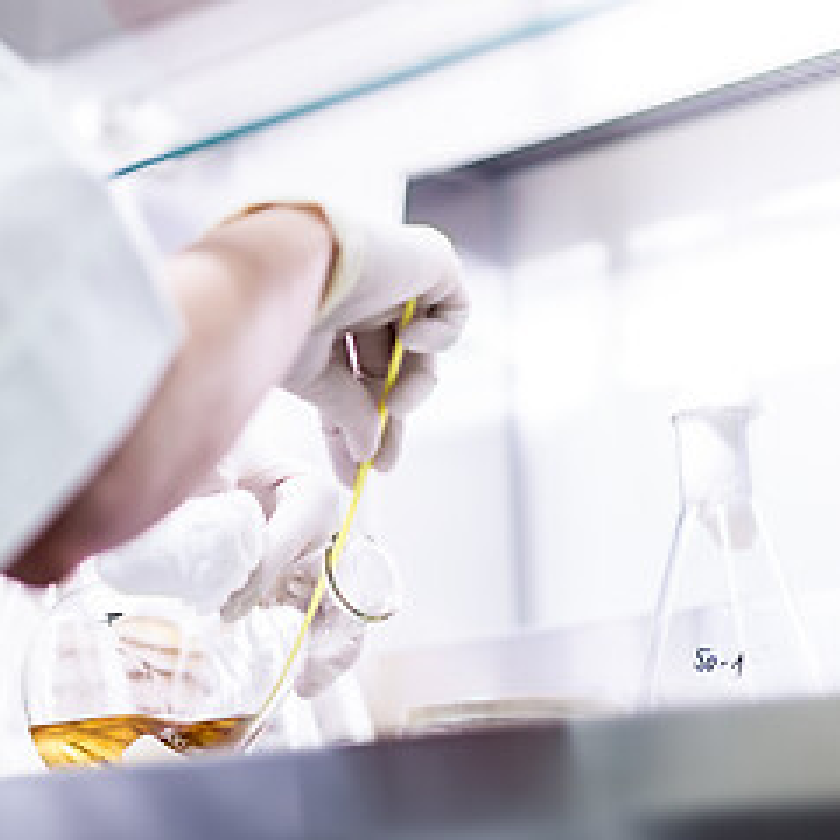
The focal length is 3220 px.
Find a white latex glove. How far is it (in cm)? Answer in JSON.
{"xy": [372, 334], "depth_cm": 140.6}
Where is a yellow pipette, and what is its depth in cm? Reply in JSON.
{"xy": [341, 533], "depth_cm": 145.3}
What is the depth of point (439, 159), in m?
1.634
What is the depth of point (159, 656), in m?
1.468
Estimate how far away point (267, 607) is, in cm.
151.6
